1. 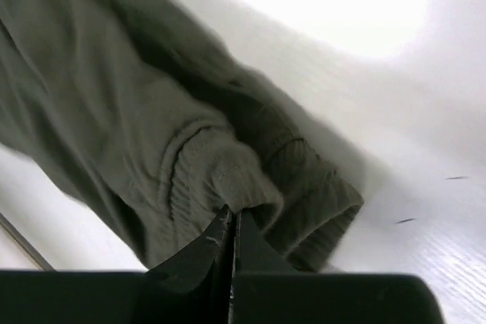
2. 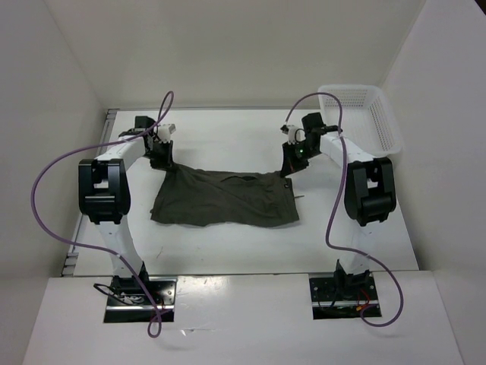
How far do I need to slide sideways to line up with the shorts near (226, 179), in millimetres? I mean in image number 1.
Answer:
5 left
